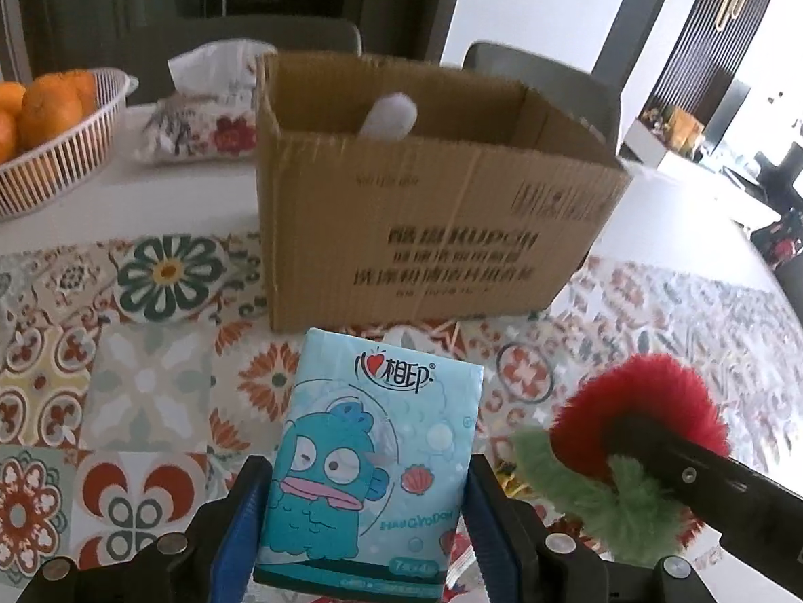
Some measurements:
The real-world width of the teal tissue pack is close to 5 cm.
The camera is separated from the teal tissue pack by 11 cm.
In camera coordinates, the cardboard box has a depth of 22 cm.
